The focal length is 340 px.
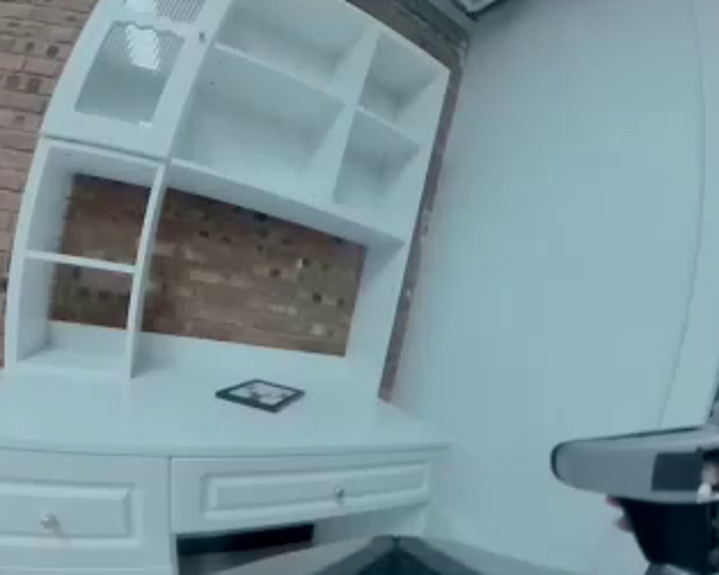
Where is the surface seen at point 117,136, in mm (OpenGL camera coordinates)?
(-526, 351, -691)

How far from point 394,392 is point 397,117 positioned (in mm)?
1116

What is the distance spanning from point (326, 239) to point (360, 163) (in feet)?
0.986

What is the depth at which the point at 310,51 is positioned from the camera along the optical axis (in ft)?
3.770

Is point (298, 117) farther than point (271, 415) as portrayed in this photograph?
Yes

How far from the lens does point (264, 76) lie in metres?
0.911

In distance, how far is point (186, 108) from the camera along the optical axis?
2.601 feet

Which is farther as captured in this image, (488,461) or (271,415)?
(488,461)

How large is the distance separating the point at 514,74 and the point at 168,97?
50.81 inches

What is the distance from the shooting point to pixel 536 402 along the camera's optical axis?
2.966 ft

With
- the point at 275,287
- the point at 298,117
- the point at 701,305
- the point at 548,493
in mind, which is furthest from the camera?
the point at 275,287

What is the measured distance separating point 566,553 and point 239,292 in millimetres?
1305

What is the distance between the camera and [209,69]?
896 millimetres

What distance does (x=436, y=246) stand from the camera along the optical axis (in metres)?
1.453

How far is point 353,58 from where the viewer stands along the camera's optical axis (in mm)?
1043

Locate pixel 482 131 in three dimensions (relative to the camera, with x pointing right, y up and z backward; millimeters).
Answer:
(495, 673, -1396)

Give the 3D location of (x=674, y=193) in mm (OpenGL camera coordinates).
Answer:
(823, 300, -729)

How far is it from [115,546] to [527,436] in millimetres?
1045

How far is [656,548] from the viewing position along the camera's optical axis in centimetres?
11.2

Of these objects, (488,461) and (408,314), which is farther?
(408,314)

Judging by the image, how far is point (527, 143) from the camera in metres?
1.185

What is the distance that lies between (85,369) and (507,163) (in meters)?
1.460

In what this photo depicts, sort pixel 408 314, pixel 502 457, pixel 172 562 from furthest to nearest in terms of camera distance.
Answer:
pixel 408 314 > pixel 502 457 > pixel 172 562
